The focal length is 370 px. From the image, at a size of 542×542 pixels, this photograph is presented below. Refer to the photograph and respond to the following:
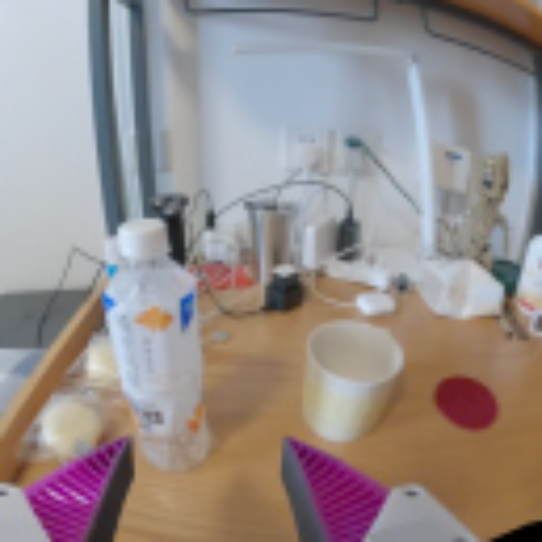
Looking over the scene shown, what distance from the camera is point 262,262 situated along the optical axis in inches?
22.12

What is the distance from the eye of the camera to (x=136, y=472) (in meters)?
0.262

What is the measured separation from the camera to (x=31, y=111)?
57.4 cm

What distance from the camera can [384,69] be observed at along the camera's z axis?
566mm

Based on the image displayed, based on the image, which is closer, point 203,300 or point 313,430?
point 313,430

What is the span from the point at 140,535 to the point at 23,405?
0.536ft

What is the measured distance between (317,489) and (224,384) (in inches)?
11.27

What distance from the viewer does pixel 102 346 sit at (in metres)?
0.358

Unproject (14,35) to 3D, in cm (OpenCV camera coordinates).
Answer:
(-49.4, -51.4, 49.7)

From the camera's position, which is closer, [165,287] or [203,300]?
[165,287]

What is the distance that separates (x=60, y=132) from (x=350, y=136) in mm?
550

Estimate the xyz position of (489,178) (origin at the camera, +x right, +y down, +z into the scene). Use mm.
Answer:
(364, -153, 503)

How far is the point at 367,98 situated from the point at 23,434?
69.6 cm

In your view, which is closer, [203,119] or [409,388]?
[409,388]

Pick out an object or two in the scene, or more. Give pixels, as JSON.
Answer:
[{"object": "white bottle-like container", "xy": [539, 275]}]

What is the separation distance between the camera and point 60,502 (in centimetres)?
7.7

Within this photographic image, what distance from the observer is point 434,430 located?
318mm

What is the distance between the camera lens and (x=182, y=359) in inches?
8.51
